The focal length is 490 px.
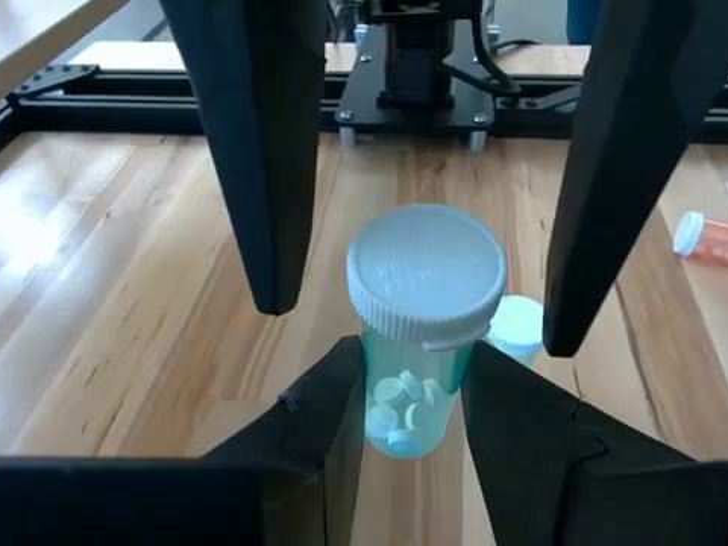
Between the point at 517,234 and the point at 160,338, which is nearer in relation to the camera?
the point at 160,338

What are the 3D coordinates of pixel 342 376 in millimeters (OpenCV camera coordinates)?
(-4, 18, 83)

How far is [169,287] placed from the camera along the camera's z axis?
0.31 meters

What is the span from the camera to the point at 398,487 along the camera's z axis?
0.22 meters

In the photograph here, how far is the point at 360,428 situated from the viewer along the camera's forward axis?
0.09 metres

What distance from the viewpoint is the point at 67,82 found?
1.568 ft

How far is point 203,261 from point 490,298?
0.28m

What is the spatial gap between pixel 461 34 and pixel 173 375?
13.93 inches

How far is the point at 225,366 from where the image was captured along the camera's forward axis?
0.27 metres

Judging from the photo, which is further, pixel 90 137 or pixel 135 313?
pixel 90 137

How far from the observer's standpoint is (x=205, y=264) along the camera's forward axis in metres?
0.33

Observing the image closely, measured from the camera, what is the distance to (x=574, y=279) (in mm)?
86

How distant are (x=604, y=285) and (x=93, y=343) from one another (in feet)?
0.93

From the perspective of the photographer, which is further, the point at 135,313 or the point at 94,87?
the point at 94,87

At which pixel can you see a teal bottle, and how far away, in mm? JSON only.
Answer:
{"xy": [416, 352], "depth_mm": 82}

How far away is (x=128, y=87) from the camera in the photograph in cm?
47.8

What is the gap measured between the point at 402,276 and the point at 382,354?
1.7 centimetres

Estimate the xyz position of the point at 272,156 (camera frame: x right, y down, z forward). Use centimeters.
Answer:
(-1.5, -1.8, 7.9)
